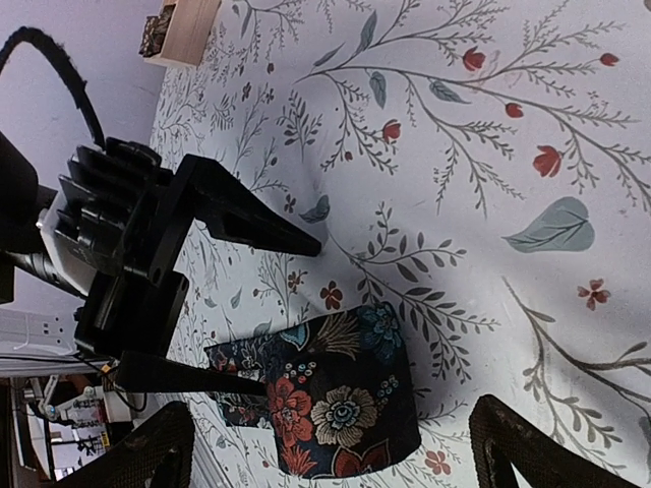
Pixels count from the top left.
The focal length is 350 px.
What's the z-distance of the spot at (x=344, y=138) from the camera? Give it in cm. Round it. It's 19 centimetres away.
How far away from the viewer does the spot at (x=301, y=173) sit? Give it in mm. I'd estimate 215 millimetres.
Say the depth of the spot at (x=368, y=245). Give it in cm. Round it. The spot at (x=368, y=245) sits about 17 centimetres away.
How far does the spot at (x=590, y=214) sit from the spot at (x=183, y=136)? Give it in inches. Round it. I get 17 inches.
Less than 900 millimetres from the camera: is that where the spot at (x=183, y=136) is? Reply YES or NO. YES
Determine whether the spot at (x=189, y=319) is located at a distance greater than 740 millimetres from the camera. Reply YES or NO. NO
